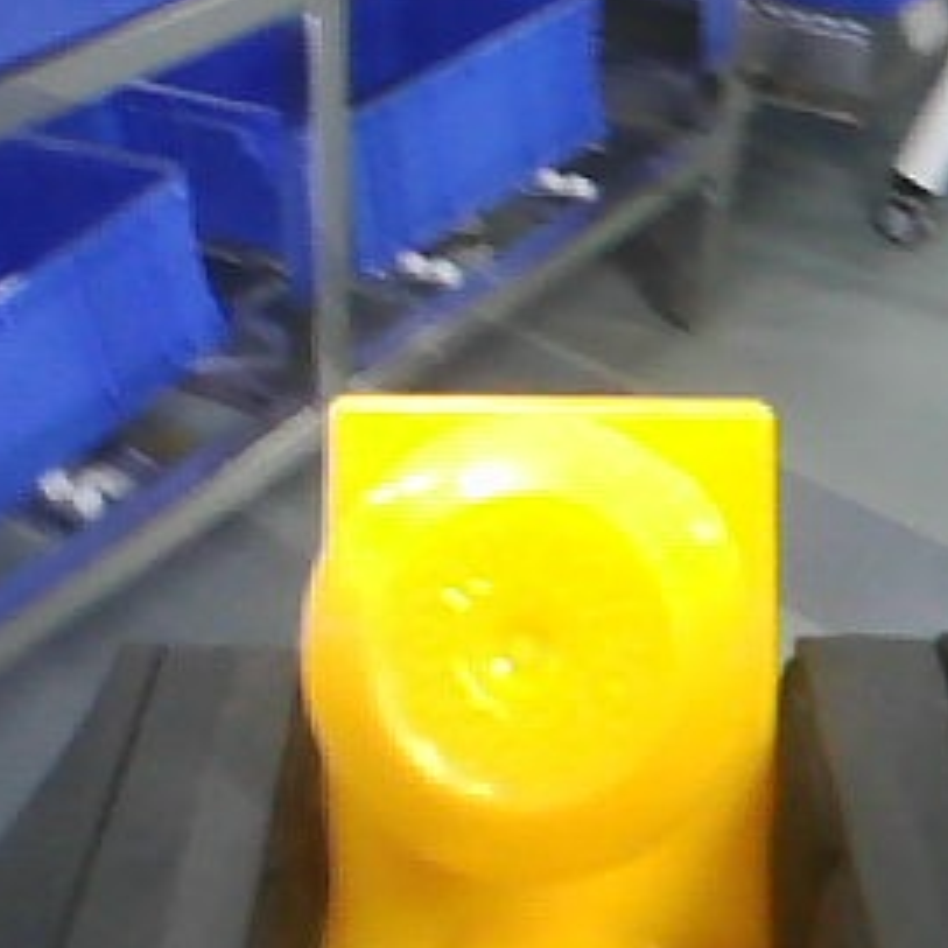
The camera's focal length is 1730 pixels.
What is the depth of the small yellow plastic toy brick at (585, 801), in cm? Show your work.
True size ~ 2.5 cm
Edges: (329, 800), (766, 803)
Size in the image = sqrt((766 - 329)**2 + (803 - 800)**2) = 437 px
Depth = focal length * true size / size in the image = 1730 * 2.5 / 437 = 9.9 cm
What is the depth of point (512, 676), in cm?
9.5
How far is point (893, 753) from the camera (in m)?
0.10
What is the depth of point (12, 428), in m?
1.31
